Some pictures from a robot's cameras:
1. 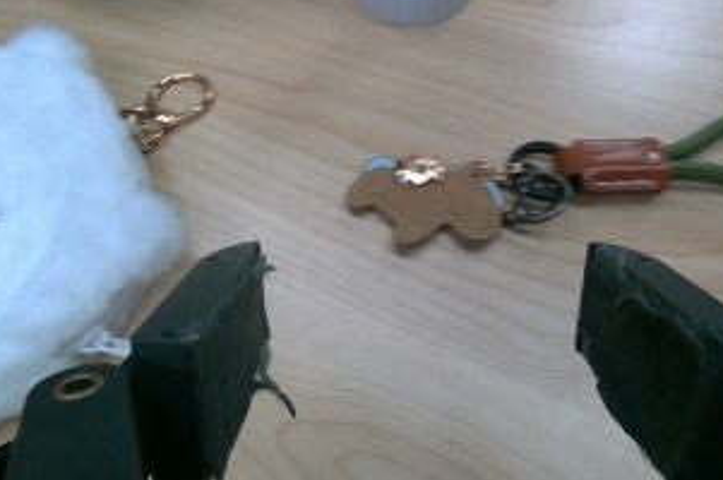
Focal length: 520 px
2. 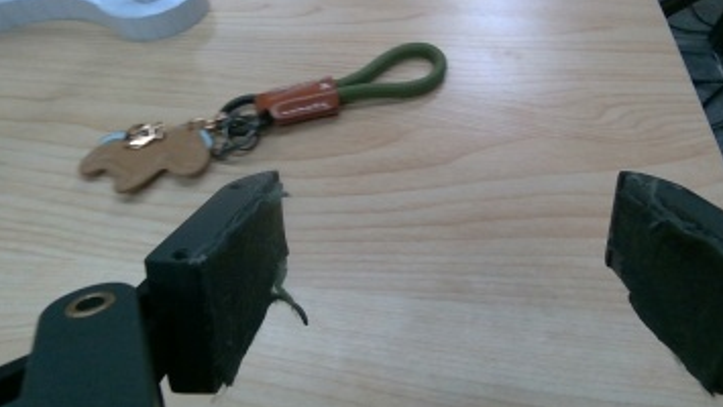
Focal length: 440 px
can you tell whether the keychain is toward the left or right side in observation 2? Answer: left
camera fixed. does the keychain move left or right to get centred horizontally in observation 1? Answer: left
